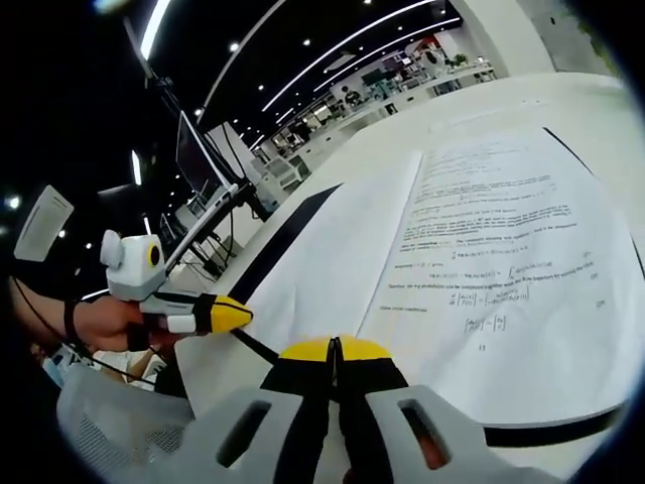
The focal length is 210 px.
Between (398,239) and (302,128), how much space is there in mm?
5621

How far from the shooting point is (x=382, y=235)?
18.4cm

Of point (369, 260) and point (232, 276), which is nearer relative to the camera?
point (369, 260)

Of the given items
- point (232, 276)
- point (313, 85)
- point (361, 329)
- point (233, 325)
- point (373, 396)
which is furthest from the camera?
point (313, 85)

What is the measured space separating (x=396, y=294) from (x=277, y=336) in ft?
0.350

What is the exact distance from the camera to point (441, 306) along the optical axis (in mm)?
99

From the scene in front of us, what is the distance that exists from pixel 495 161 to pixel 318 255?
0.702ft

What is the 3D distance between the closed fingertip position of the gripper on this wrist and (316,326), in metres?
0.027

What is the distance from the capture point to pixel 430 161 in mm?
231

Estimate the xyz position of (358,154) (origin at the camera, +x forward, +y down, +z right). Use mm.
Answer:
(533, -249, 74)

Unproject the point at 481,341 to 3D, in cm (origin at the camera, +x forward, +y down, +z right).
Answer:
(7.1, 4.2, 6.7)

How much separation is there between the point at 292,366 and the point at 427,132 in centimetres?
44.8

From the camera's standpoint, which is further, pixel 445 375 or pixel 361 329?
pixel 361 329

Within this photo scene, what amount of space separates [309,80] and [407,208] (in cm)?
612.9

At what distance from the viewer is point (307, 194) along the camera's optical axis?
1.688 feet

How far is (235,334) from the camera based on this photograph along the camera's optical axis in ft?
0.730

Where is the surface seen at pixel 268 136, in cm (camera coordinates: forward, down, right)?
(485.6, -288.2, -161.9)

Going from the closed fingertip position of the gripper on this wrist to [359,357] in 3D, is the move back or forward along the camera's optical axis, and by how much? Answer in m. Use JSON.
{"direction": "back", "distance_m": 0.040}

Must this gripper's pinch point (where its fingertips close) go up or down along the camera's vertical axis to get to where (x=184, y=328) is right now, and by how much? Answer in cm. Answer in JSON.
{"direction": "down", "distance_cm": 2.2}

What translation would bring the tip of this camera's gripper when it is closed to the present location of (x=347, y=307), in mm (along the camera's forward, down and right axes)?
(20, -20, 7)

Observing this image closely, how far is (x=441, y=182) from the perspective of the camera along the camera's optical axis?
0.606ft

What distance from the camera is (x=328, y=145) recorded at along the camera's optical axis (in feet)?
7.987

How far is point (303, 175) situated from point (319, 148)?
65.9cm

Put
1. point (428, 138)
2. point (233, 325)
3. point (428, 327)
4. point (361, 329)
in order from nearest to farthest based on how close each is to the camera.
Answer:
1. point (428, 327)
2. point (361, 329)
3. point (233, 325)
4. point (428, 138)

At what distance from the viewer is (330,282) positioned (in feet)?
0.590

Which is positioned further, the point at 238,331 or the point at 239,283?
the point at 239,283

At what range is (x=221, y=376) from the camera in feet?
0.573
